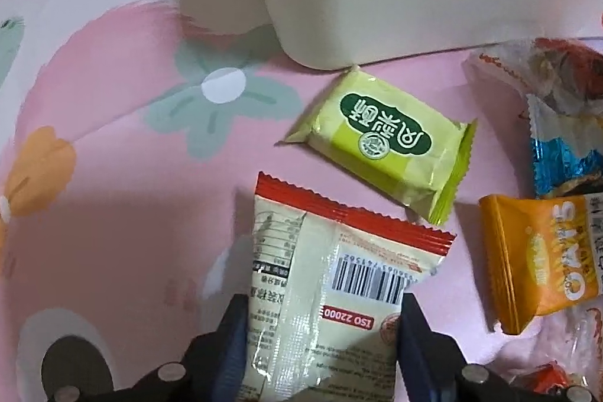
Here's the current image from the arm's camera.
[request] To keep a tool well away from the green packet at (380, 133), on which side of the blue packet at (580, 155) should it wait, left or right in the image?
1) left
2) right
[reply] 2
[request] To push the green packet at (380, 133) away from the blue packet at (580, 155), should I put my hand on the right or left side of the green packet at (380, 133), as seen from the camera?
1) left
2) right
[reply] 2
